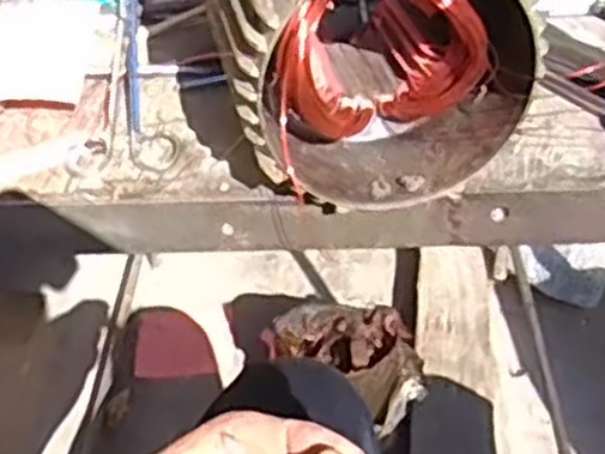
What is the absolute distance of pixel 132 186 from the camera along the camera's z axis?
558mm

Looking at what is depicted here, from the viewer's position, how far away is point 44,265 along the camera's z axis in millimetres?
1138

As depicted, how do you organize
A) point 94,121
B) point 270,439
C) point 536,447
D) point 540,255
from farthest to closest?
point 540,255, point 536,447, point 94,121, point 270,439

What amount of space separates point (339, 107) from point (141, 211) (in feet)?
0.43

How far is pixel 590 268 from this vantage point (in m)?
1.65

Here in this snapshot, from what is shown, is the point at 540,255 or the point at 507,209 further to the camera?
the point at 540,255

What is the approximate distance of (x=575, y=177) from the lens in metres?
0.54

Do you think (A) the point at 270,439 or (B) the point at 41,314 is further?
(B) the point at 41,314

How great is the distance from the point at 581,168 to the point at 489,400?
2.138ft

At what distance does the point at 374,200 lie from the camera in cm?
52.5

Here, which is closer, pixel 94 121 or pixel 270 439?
pixel 270 439

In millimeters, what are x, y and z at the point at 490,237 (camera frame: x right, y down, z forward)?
(113, 6, 555)

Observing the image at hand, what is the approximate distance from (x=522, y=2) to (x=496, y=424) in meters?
0.78

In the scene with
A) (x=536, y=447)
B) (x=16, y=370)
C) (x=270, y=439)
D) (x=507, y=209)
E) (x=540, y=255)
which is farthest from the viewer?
(x=540, y=255)

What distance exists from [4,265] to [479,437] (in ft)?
2.02

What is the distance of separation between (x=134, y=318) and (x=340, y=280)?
31.0 centimetres

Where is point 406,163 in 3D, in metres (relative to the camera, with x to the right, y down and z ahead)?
(0.063, -0.038, 0.554)

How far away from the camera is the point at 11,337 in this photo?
3.460 feet

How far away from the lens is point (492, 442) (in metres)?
1.14

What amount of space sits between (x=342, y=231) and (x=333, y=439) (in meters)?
0.23

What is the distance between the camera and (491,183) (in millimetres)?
541

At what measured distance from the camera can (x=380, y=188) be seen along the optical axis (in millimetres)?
528

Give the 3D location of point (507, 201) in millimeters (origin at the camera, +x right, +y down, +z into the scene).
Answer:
(118, -15, 535)
